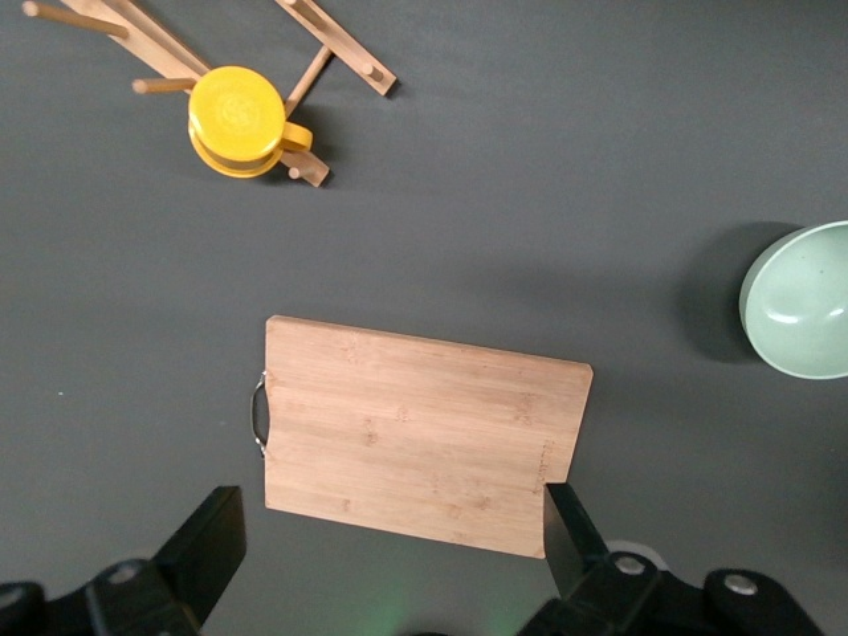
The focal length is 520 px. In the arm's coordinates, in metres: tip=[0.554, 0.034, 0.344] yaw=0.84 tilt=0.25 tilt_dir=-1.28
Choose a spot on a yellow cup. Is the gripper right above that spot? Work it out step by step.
Yellow cup: at (240, 131)
Going straight down, the gripper lands at: (464, 278)
Offset right in the image ≈ -0.156 m
Offset up in the image ≈ 0.134 m
Image right, in the arm's axes = (cos(yaw), sin(yaw)) = (cos(0.84), sin(0.84)) = (0.667, 0.745)
Image up, in the arm's axes = (-sin(yaw), cos(yaw)) = (-0.745, 0.667)
Move = offset right * image right + offset up * image up = -0.156 * (0.667, 0.745) + 0.134 * (-0.745, 0.667) = (-0.204, -0.027) m
Goal = tip + move = (0.554, 0.034) + (-0.204, -0.027) = (0.350, 0.007) m
Distance to move = sqrt((-0.204)^2 + (-0.027)^2) = 0.206 m
Lined up (within 0.02 m)? 0.206 >= 0.02, so no
